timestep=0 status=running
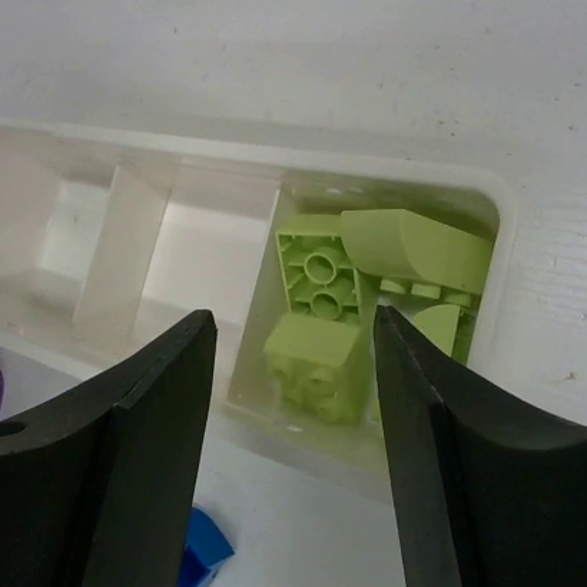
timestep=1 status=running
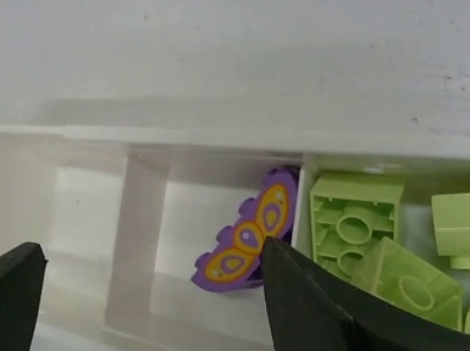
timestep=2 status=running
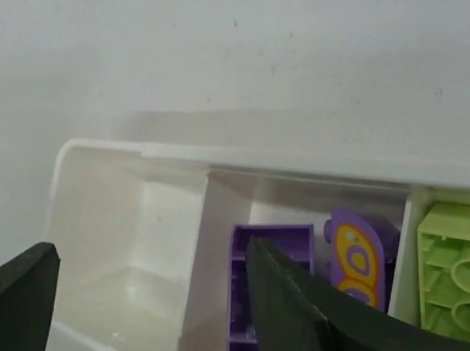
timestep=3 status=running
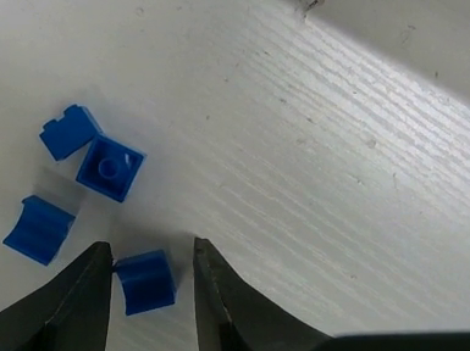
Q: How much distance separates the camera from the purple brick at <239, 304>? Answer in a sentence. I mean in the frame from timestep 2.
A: The z-distance from the camera to the purple brick at <239, 304> is 0.18 meters.
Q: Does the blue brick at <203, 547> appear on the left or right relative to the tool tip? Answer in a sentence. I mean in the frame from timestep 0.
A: Aligning the TCP with the blue brick at <203, 547> requires a shift to the left.
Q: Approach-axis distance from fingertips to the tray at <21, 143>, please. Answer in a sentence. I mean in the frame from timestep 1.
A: Depth-wise, along the approach, the tray at <21, 143> lies in front of the fingers by 0.11 meters.
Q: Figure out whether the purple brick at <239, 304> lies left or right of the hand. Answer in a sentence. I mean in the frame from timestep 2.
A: Relative to the end effector, the purple brick at <239, 304> falls on the right.
